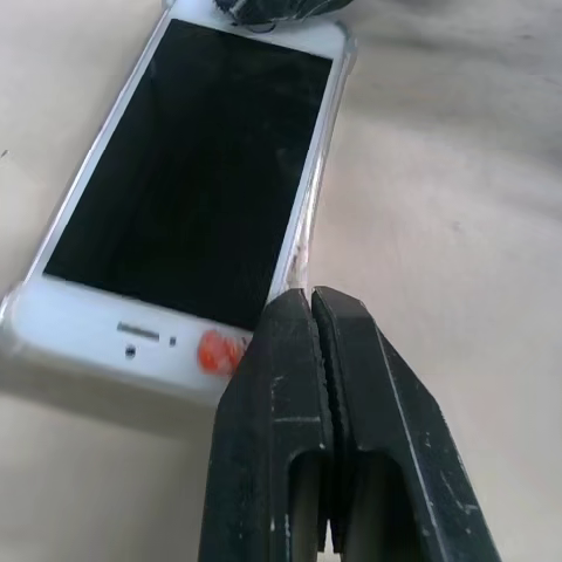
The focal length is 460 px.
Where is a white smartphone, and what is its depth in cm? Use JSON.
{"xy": [244, 149], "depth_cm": 11.7}
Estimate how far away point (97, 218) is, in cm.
10.6
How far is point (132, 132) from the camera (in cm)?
11.7
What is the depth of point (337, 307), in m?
0.08
